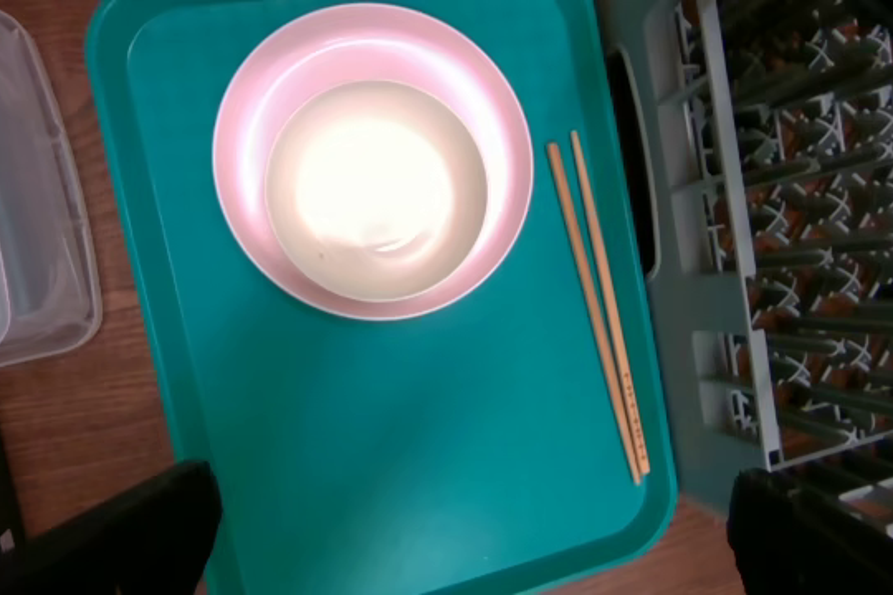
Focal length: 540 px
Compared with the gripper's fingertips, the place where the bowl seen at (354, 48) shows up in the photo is higher.
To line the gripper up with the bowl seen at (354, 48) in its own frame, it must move 6.6 cm up.
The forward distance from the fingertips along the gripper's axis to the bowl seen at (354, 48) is 28.7 cm.
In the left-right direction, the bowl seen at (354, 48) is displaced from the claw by 7.3 cm to the left.
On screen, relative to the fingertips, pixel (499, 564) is lower.
